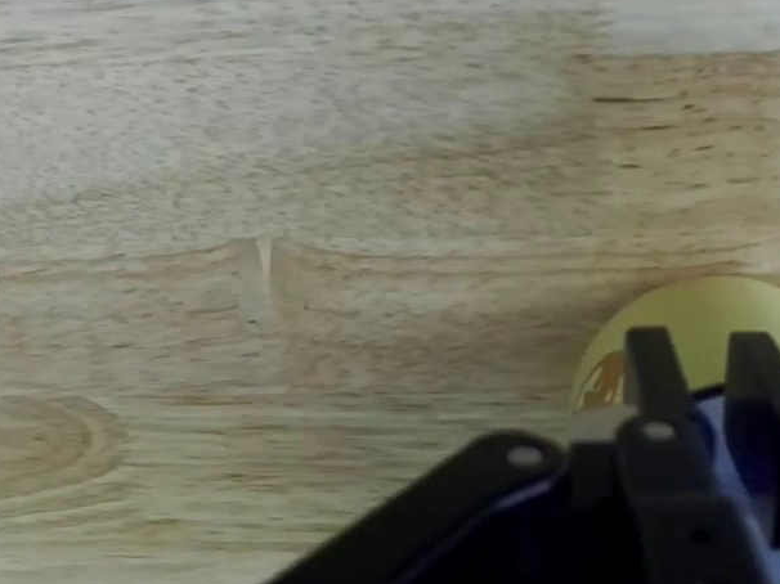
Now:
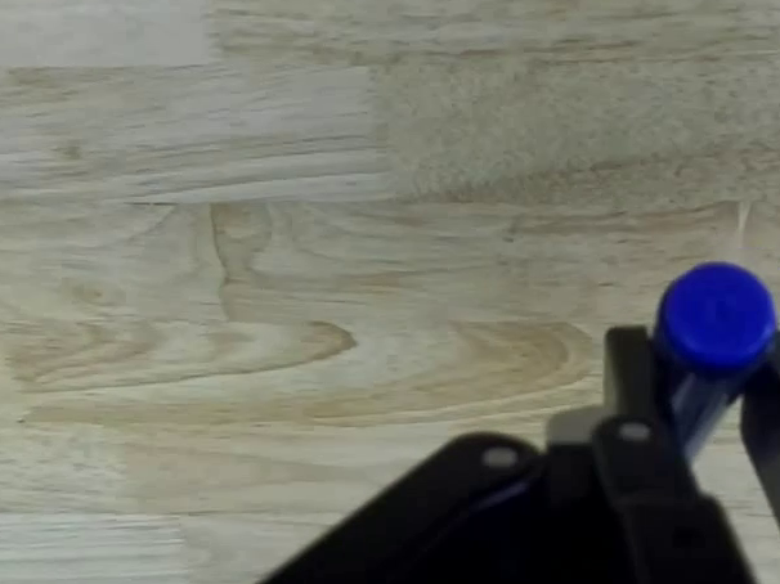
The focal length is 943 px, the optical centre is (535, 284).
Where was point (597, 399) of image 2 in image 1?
[139, 494]
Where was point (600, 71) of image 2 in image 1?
[59, 77]
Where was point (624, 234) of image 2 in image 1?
[129, 282]
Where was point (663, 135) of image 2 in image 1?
[150, 156]
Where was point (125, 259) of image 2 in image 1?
out of view
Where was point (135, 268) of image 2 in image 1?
out of view
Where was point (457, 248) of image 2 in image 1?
out of view
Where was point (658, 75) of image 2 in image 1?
[128, 81]
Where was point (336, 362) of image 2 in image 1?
out of view
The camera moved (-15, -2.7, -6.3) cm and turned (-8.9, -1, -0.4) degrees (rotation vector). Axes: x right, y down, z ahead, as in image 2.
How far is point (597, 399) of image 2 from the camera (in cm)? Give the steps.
Match in image 1: (139, 494)
Lens distortion: small
Without the rotation = (139, 494) rotated by (8.9, 1, 0.4) degrees = (166, 341)
Shift in x = 166 - 597 = -431 px
Pixels from centre = 166 - 535 = -369 px
Depth = (focal length · move right - pixels from centre · move ahead) / shift = (943 · (-15) - (-369) · (-6.3)) / (-431) = (-14145 - 2324.7) / (-431) = -16469.7 / (-431) = 38.2 cm
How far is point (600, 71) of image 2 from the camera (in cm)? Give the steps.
Match in image 1: (59, 77)
Lens distortion: small
Without the rotation = (59, 77) rotated by (8.9, 1, 0.4) degrees = (59, -84)
Shift in x = 59 - 600 = -541 px
Pixels from centre = 59 - 535 = -476 px
Depth = (focal length · move right - pixels from centre · move ahead) / shift = (943 · (-15) - (-476) · (-6.3)) / (-541) = (-14145 - 2998.8) / (-541) = -17143.8 / (-541) = 31.7 cm
